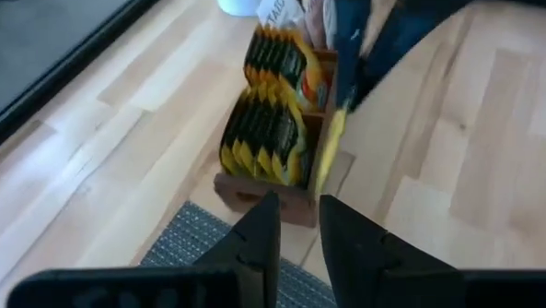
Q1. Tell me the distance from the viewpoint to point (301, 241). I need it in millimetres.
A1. 256 millimetres

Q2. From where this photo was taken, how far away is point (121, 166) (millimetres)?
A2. 317 millimetres

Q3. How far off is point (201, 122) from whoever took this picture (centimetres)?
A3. 33.5 centimetres

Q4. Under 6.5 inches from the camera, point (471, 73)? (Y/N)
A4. N

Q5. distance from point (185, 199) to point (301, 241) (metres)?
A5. 0.118 metres

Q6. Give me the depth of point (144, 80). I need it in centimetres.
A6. 38.0 centimetres

